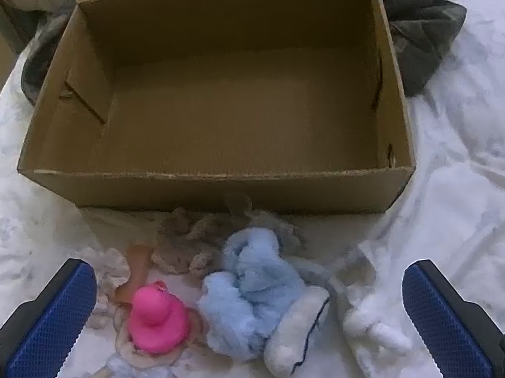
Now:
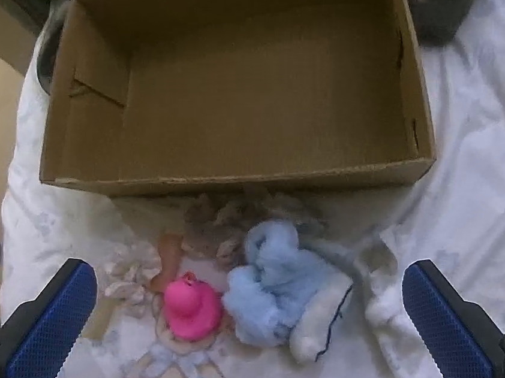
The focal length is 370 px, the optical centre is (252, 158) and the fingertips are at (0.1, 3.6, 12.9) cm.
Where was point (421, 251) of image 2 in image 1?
[396, 266]
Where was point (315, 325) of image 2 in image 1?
[293, 334]
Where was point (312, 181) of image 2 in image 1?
[294, 194]
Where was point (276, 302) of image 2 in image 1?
[253, 311]
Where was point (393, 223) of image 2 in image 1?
[369, 240]
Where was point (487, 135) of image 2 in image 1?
[454, 172]
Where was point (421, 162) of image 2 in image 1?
[403, 170]
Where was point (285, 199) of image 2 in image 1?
[265, 214]
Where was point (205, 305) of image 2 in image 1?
[174, 315]
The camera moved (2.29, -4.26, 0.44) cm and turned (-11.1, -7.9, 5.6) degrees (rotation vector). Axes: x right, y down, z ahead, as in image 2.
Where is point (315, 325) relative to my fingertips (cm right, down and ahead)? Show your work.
In image 1: (293, 334)
Lens distortion: large, but it mostly cancels out here
With the camera's turn undone = (293, 334) rotated by (11.1, 7.9, -5.6) degrees = (354, 249)
Parallax in y = 249 - 325 = -76 px
Pixels from centre = 249 - 158 = 91 px
Depth = (focal length * move down - pixels from centre * move ahead) / parallax = (370 * (-4.26) - 91 * 0.44) / (-76) = (-1576.2 - 40.04) / (-76) = -1616.24 / (-76) = 21.3 cm
Right of the camera ~ 4.0 cm
Down from the camera ~ 10.5 cm
From the fingertips = (right, down, depth) - fingertips = (4.0, 10.5, 21.3) - (0.1, 3.6, 12.9) = (3.9, 6.9, 8.4) cm
Would closing now pinch that exact spot? no
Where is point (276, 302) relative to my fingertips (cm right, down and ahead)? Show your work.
In image 1: (253, 311)
Lens distortion: small
With the camera's turn undone = (253, 311) rotated by (11.1, 7.9, -5.6) degrees = (314, 230)
Parallax in y = 230 - 302 = -72 px
Pixels from centre = 230 - 158 = 72 px
Depth = (focal length * move down - pixels from centre * move ahead) / parallax = (370 * (-4.26) - 72 * 0.44) / (-72) = (-1576.2 - 31.68) / (-72) = -1607.88 / (-72) = 22.3 cm
Right of the camera ~ 1.5 cm
Down from the camera ~ 9.2 cm
From the fingertips = (right, down, depth) - fingertips = (1.5, 9.2, 22.3) - (0.1, 3.6, 12.9) = (1.4, 5.6, 9.4) cm
Would closing now pinch that exact spot? no
